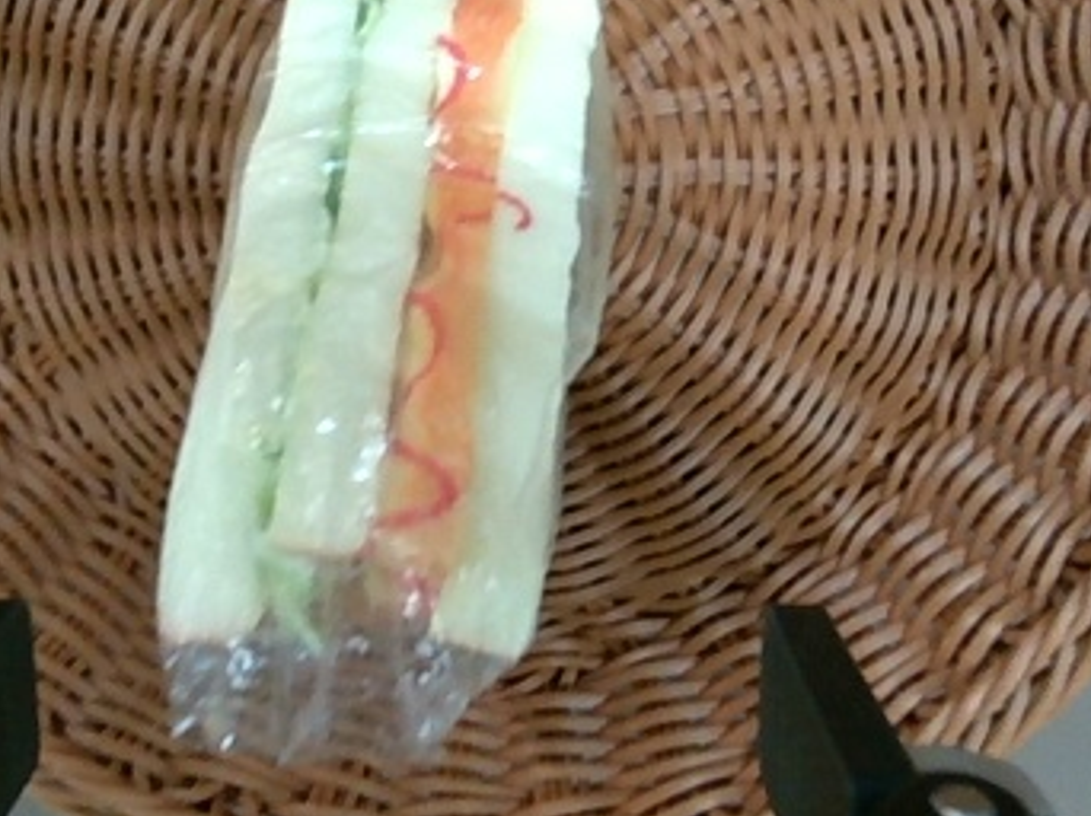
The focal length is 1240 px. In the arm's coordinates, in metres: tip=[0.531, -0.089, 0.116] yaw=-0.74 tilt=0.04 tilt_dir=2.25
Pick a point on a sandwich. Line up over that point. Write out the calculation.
Sandwich: pixel (397, 262)
Where the gripper would land: (408, 622)
Error right in the picture ≈ -0.001 m
Error up in the picture ≈ 0.046 m
Picture right, in the arm's axes = (cos(yaw), sin(yaw)) = (cos(-0.74), sin(-0.74)) = (0.738, -0.674)
Picture up, in the arm's axes = (-sin(yaw), cos(yaw)) = (0.674, 0.738)
Move = error right × picture right + error up × picture up = -0.001 × (0.738, -0.674) + 0.046 × (0.674, 0.738) = (0.030, 0.035) m
Target = tip + move = (0.531, -0.089) + (0.030, 0.035) = (0.561, -0.054) m
Length of the move = √(0.030² + 0.035²) = 0.046 m
Lined up already (within 0.02 m)? 0.046 ≥ 0.02, so no
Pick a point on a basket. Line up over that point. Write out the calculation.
Basket: pixel (1003, 240)
Where the gripper would land: (408, 622)
Error right in the picture ≈ 0.112 m
Error up in the picture ≈ 0.033 m
Picture right, in the arm's axes = (cos(yaw), sin(yaw)) = (cos(-0.74), sin(-0.74)) = (0.738, -0.674)
Picture up, in the arm's axes = (-sin(yaw), cos(yaw)) = (0.674, 0.738)
Move = error right × picture right + error up × picture up = 0.112 × (0.738, -0.674) + 0.033 × (0.674, 0.738) = (0.105, -0.051) m
Target = tip + move = (0.531, -0.089) + (0.105, -0.051) = (0.636, -0.140) m
Length of the move = √(0.105² + (-0.051)²) = 0.117 m
Lined up already (within 0.02 m)? 0.117 ≥ 0.02, so no
